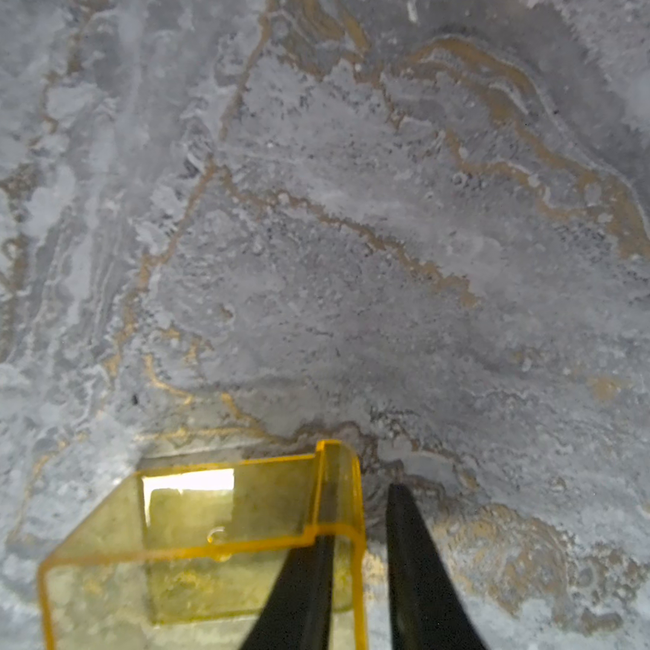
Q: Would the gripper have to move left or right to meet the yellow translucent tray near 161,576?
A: left
